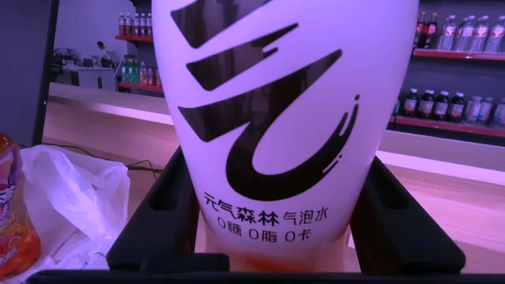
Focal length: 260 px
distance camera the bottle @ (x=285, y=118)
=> 2.3 inches
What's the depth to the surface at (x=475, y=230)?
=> 17.2 inches
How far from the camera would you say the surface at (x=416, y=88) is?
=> 70.4 inches
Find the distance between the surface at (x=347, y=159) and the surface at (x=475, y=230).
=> 21.0 inches
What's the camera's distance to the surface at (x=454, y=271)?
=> 2.4 inches
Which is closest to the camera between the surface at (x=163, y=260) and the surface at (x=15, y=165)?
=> the surface at (x=163, y=260)
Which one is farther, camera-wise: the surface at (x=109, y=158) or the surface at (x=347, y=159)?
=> the surface at (x=109, y=158)
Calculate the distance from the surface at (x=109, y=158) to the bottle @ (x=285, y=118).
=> 29.4 inches
